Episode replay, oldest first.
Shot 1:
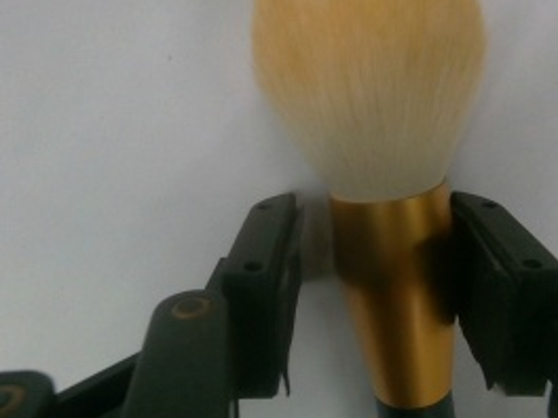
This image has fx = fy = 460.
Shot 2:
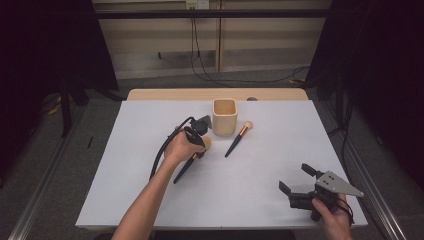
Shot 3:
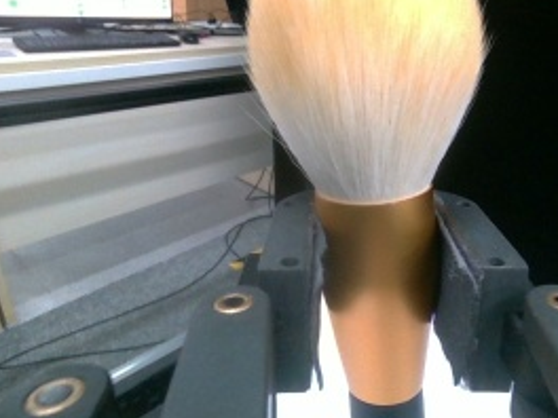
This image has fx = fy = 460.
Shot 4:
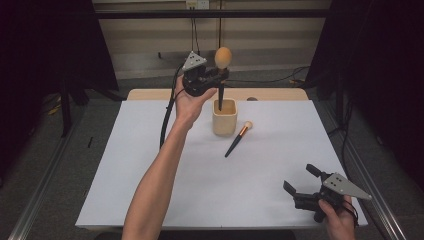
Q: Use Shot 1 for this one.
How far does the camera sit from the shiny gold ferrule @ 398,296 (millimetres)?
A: 73
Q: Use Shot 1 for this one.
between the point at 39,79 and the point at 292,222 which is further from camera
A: point at 39,79
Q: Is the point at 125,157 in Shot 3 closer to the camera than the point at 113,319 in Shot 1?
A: No.
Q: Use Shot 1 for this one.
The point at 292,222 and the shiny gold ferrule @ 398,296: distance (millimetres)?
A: 24
